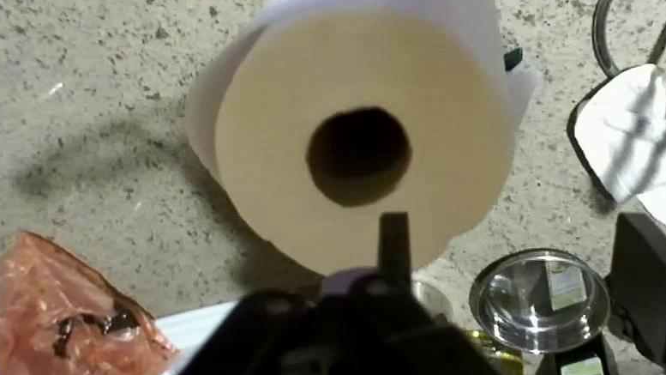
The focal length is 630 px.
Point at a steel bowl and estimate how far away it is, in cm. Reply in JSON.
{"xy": [541, 298], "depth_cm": 64.3}
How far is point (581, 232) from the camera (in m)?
0.60
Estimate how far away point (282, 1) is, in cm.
24.2
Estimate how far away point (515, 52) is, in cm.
50.5
